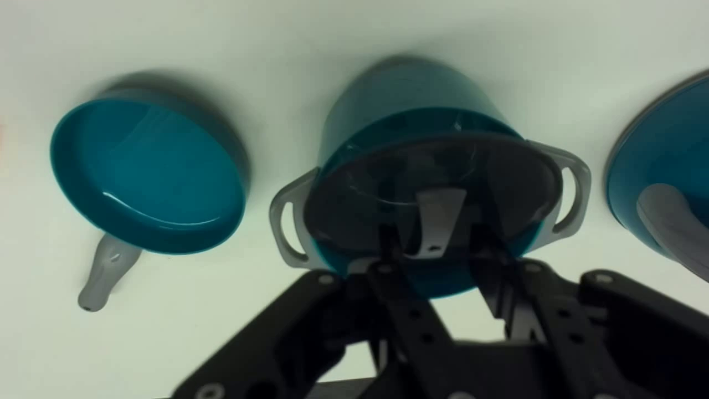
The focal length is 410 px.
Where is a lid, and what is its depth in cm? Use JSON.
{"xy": [432, 186], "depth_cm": 16.5}
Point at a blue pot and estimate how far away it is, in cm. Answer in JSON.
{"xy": [412, 103], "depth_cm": 16.9}
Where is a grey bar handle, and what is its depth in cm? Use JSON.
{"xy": [117, 255], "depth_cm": 28.9}
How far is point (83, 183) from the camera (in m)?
0.265
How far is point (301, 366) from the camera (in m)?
0.103
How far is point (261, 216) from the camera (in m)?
0.297
